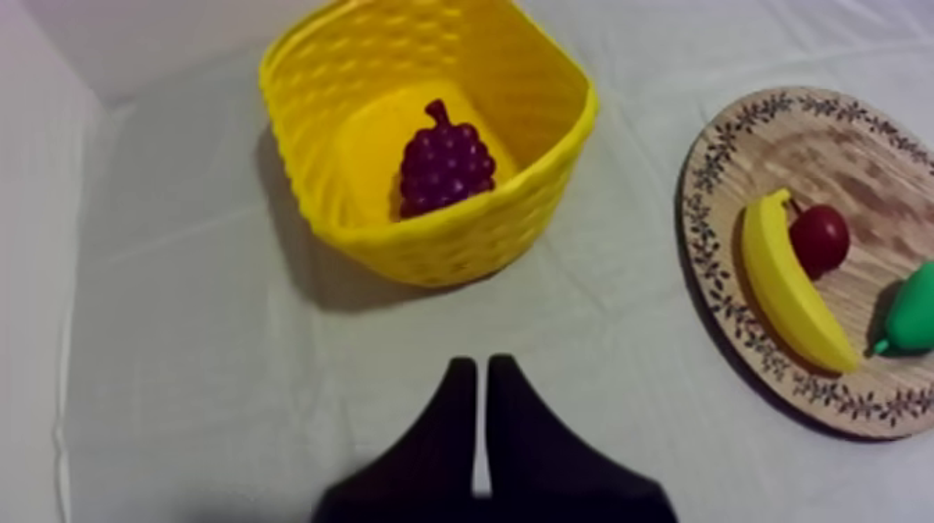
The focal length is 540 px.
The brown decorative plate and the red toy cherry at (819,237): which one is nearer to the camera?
red toy cherry

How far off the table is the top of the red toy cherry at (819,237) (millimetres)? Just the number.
49

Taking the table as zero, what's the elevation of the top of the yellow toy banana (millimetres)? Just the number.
47

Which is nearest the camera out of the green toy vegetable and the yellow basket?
green toy vegetable

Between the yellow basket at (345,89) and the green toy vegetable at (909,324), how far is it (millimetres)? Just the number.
494

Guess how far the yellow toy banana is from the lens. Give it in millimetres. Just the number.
315

